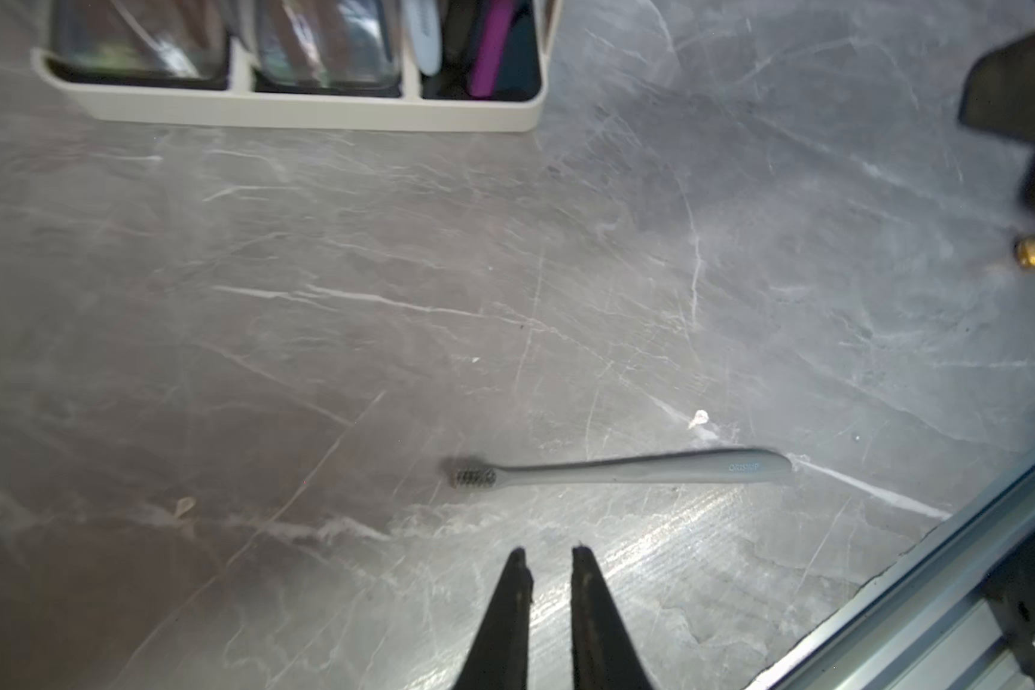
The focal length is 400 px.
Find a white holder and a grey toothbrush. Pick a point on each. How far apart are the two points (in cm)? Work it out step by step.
White holder: at (237, 105), depth ≈ 19.1 cm
Grey toothbrush: at (735, 464), depth ≈ 22.5 cm
Offset across the image ≈ 30.4 cm
Depth offset = 22.5 - 19.1 = 3.4 cm
Straight-line distance = sqrt(offset across the image^2 + depth offset^2) = sqrt(30.4^2 + 3.4^2) = 30.6 cm
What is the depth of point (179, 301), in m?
0.185
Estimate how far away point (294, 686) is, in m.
0.169
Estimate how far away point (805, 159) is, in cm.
27.3
